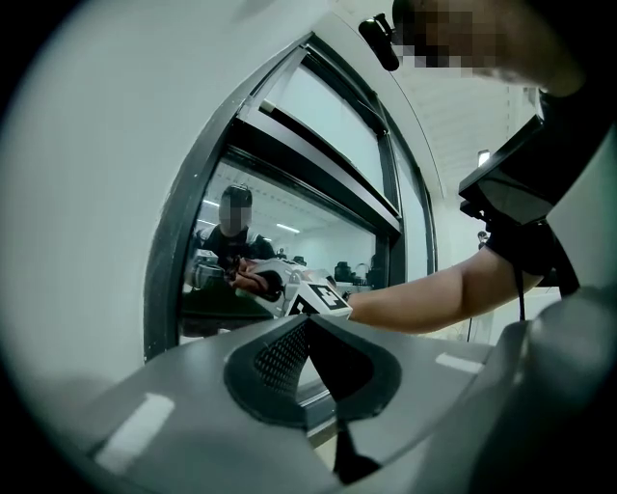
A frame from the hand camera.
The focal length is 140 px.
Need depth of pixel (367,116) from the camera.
I'd estimate 84.2 centimetres.
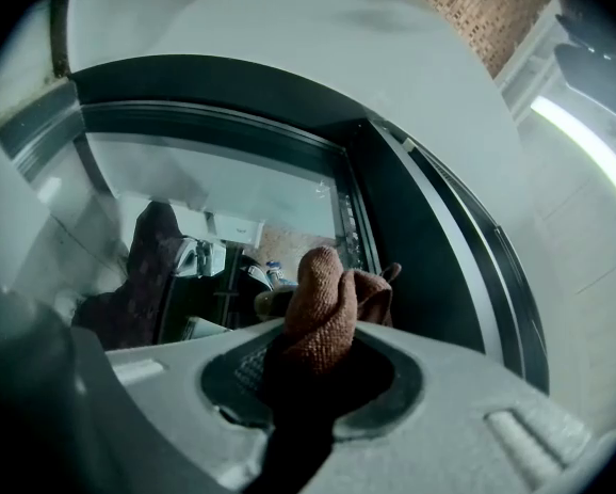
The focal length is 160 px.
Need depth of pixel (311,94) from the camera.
I'd estimate 23.1 centimetres.
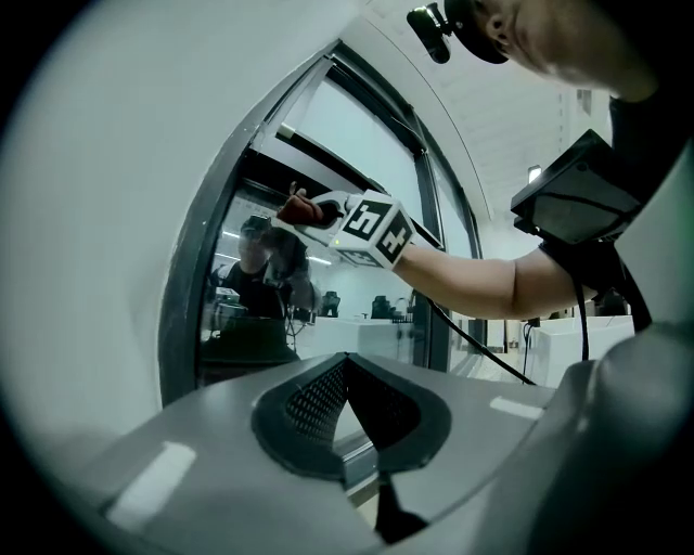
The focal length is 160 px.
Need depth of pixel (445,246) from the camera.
I'd estimate 80.5 centimetres.
